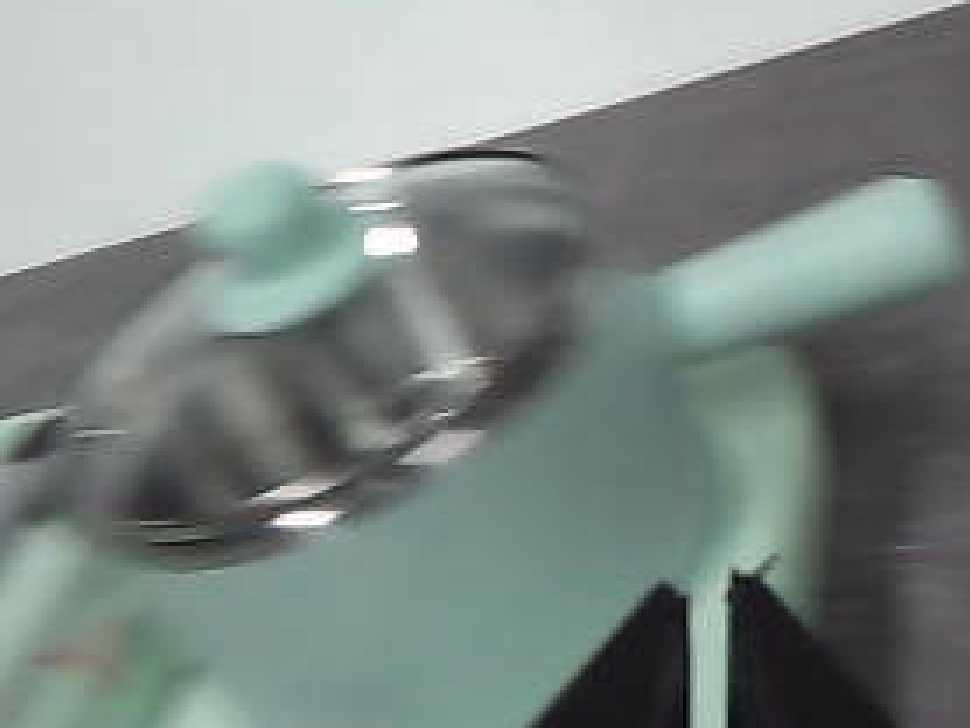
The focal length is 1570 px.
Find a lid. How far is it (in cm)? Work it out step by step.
Pixel: (358, 323)
Endpoints: (118, 544), (509, 153)
Size in pixels = sqrt((509 - 118)**2 + (544 - 153)**2) = 553 px
Real size ~ 15.1 cm
Distance from the camera = focal length * real size / size in pixels = 1570 * 15.1 / 553 = 42.9 cm
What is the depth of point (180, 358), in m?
0.437
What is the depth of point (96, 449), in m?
0.420
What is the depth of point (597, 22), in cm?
82.5
